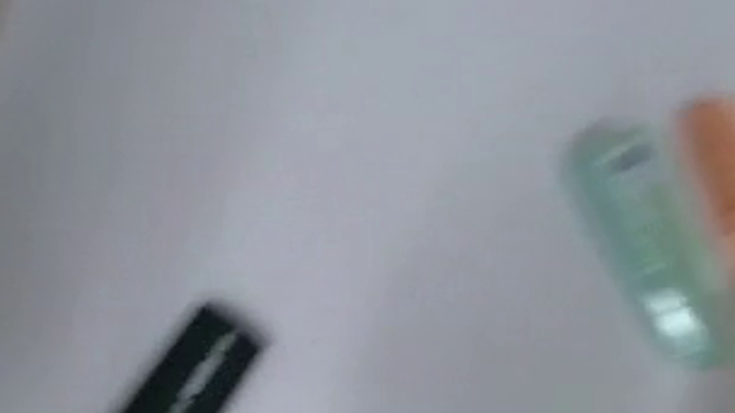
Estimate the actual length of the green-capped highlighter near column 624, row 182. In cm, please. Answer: I'd put the green-capped highlighter near column 624, row 182 at 8.9 cm.
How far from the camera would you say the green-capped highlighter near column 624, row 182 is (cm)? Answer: 31.0 cm or so.
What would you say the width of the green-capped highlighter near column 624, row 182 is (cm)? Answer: 3.0 cm, roughly.
